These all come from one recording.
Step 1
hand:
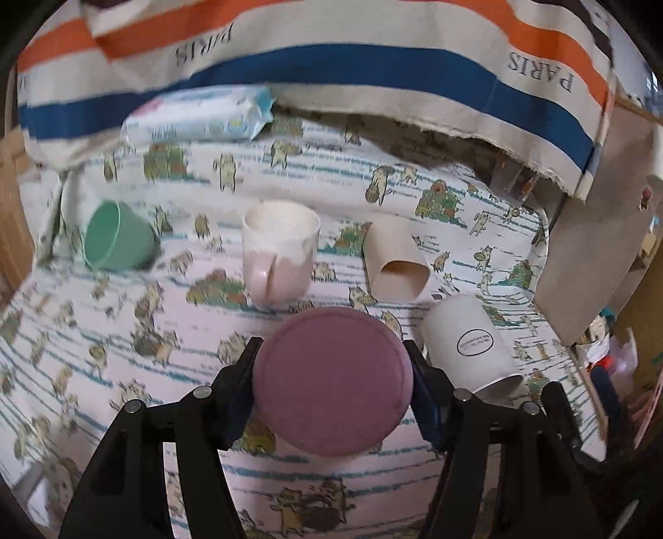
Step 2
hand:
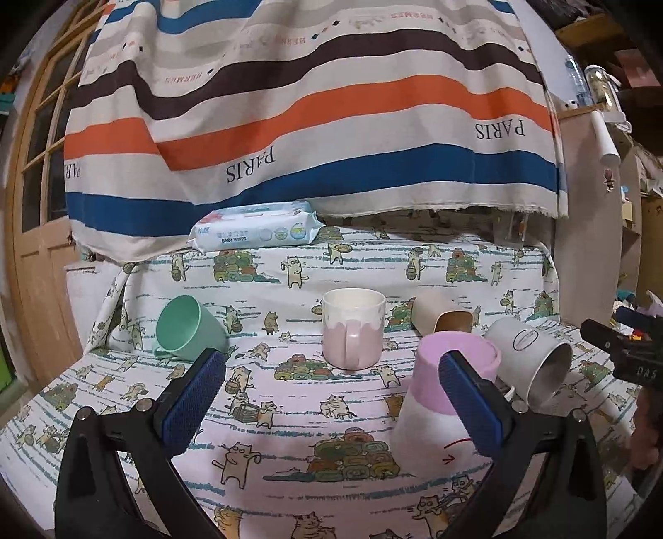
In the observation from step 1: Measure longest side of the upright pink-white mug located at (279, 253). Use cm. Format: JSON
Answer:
{"result_cm": 12.7}
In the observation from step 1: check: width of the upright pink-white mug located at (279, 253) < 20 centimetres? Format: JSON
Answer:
{"result": true}
